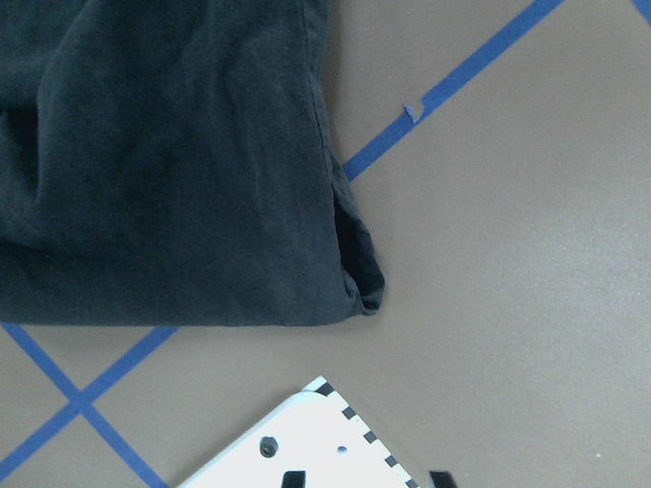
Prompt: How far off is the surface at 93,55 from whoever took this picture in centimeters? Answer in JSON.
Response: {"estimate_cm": 22.3}

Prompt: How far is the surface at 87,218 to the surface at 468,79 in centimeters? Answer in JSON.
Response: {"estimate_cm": 21.0}

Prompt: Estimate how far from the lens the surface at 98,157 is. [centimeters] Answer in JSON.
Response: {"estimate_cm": 23.2}

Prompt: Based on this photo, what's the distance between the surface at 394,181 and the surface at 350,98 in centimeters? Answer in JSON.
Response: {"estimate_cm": 5.1}

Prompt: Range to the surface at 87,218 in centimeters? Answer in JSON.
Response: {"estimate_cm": 23.7}

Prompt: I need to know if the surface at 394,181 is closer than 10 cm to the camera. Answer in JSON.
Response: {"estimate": false}

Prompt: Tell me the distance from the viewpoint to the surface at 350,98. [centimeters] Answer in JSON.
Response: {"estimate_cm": 25.6}

